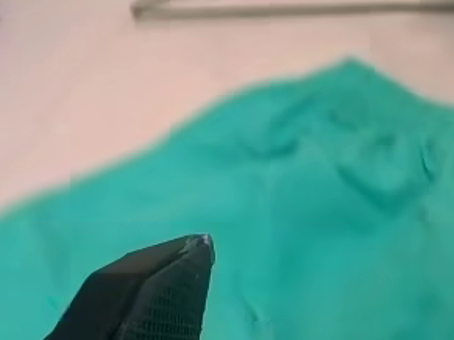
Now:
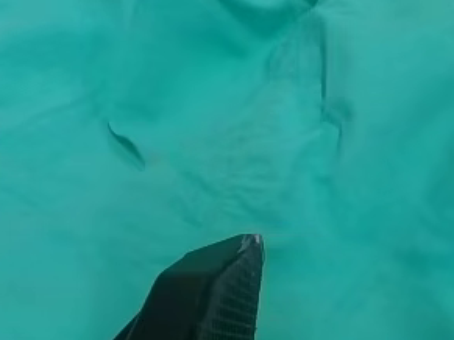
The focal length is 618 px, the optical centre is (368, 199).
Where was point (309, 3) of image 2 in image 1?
[429, 181]
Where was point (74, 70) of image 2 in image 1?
[223, 249]
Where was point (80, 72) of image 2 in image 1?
[228, 251]
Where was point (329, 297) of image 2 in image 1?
out of view
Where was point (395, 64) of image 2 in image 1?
out of view
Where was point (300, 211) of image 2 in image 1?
out of view
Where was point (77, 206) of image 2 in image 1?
out of view
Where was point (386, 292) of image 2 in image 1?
out of view
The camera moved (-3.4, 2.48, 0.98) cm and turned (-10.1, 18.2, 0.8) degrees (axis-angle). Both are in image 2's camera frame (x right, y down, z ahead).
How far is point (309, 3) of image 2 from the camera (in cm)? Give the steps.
In image 1: (429, 181)
Lens distortion: small
With the camera's turn undone = (429, 181) rotated by (10.1, -18.2, -0.8) degrees = (228, 68)
Shift in x = 228 - 309 = -81 px
Pixels from centre = 228 - 368 = -140 px
Depth = (focal length * move right - pixels from centre * move ahead) / shift = (618 * (-3.4) - (-140) * 0.98) / (-81) = (-2101.2 - (-137.2)) / (-81) = -1964 / (-81) = 24.2 cm
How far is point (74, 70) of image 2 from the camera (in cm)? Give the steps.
In image 1: (223, 249)
Lens distortion: small
With the camera's turn undone = (223, 249) rotated by (10.1, -18.2, -0.8) degrees = (-10, 142)
Shift in x = -10 - 74 = -84 px
Pixels from centre = -10 - 368 = -378 px
Depth = (focal length * move right - pixels from centre * move ahead) / shift = (618 * (-3.4) - (-378) * 0.98) / (-84) = (-2101.2 - (-370.44)) / (-84) = -1730.76 / (-84) = 20.6 cm
